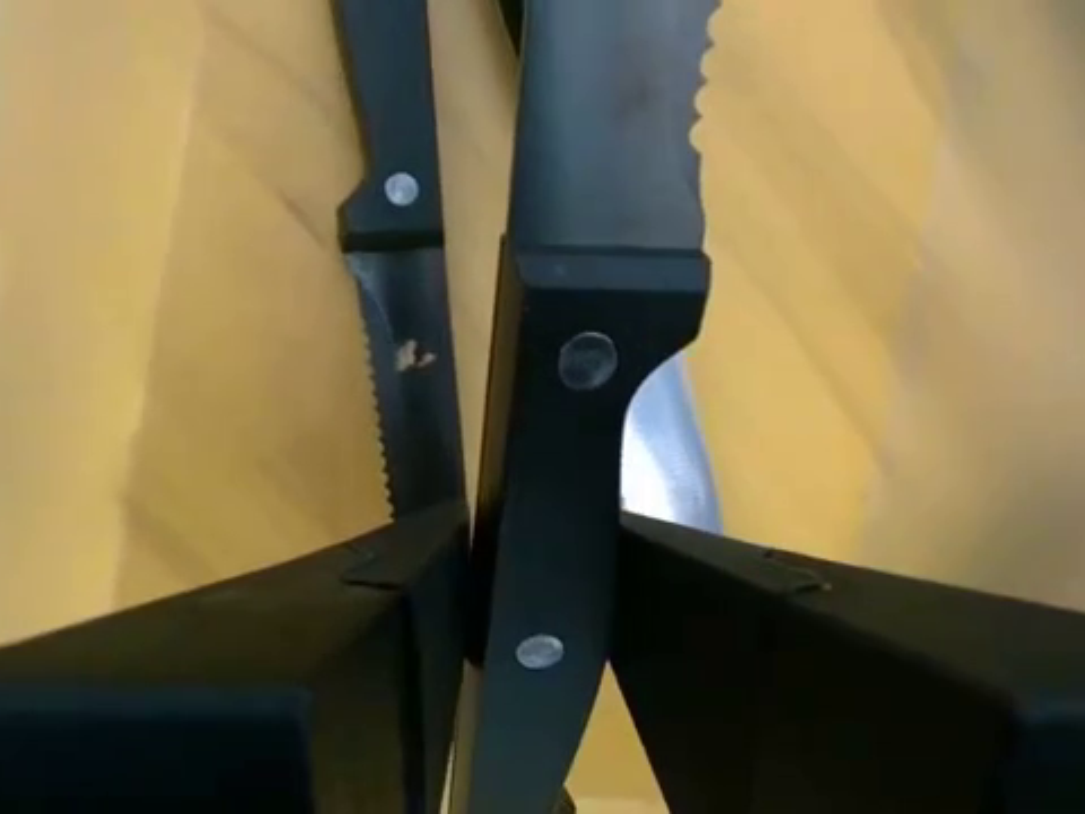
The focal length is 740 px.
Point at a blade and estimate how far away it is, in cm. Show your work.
Location: (396, 274)
Opposite edges: (373, 385), (453, 371)
Span in pixels = √((453 - 373)² + (385 - 371)²) = 81 px
Actual span ≈ 1.6 cm
Depth = focal length · actual span / span in pixels = 740 · 1.6 / 81 = 14.6 cm
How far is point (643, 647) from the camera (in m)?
0.085
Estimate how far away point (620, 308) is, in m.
0.072
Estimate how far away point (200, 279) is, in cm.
14.3
